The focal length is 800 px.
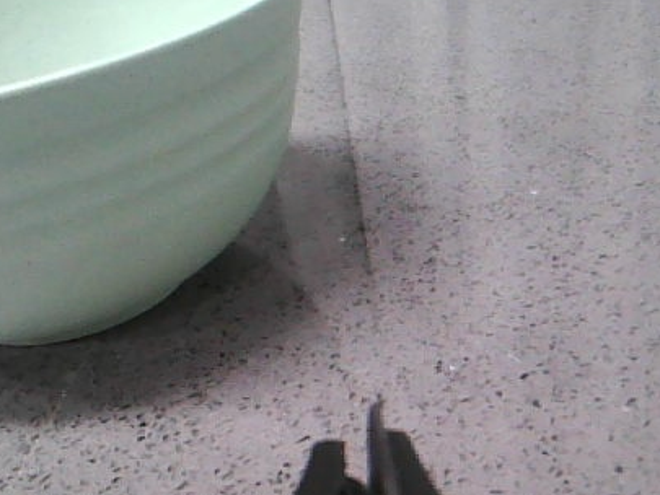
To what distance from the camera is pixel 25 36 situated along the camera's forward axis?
0.343m

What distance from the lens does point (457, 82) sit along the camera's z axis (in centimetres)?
42.5

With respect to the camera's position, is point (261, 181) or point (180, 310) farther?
point (180, 310)

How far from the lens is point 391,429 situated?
206 mm

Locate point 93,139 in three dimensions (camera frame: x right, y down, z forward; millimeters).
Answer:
(-54, -25, 187)

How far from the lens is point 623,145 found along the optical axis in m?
0.332

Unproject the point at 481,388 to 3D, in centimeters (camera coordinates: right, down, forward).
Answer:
(4.1, 3.8, 21.6)

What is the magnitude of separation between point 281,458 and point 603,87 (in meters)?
0.270

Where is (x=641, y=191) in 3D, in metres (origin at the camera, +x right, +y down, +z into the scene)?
(0.116, -0.021, 0.298)

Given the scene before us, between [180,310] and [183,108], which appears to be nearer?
[183,108]

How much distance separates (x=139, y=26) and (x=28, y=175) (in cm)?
17.4

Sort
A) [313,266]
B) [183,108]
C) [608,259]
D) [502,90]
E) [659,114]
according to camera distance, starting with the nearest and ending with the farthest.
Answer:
[183,108]
[608,259]
[313,266]
[659,114]
[502,90]

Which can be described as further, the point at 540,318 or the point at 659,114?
the point at 659,114

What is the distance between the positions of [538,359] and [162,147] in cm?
11.7

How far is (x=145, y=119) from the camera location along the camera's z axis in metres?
0.192

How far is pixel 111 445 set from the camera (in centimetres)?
21.8

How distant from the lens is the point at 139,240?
0.699ft

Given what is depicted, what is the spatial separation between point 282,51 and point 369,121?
0.553 ft

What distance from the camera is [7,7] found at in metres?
0.339

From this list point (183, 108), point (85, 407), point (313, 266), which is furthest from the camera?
point (313, 266)

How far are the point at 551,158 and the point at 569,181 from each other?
2.2 centimetres

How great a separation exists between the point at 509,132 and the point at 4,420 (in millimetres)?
238

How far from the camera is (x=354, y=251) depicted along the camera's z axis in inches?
11.37
